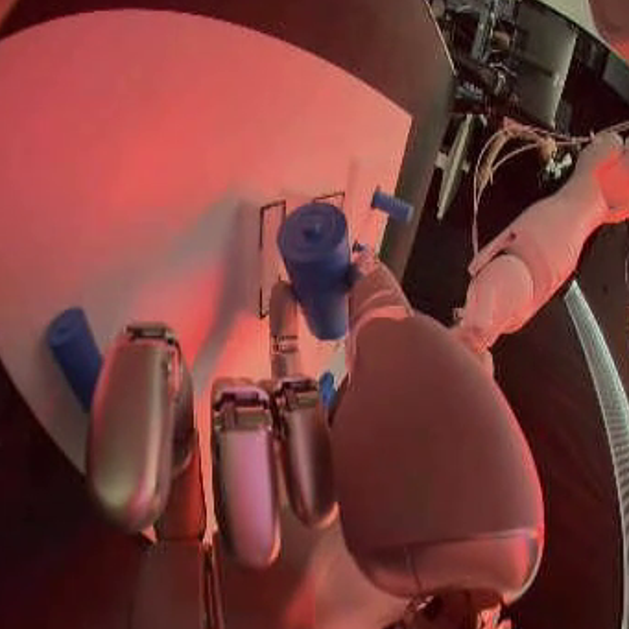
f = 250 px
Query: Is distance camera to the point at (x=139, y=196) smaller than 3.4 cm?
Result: No.
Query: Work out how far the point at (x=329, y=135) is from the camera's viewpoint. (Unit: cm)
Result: About 15.9 cm.
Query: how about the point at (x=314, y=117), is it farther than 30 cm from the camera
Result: No.
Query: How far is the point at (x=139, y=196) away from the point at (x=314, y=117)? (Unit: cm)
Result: I get 10.9 cm.
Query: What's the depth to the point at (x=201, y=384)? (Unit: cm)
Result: Looks like 13.6 cm.
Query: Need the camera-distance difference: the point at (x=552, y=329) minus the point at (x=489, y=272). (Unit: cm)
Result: That's about 128.4 cm.
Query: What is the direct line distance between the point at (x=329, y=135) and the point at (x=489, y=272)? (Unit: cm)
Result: approx 26.7 cm
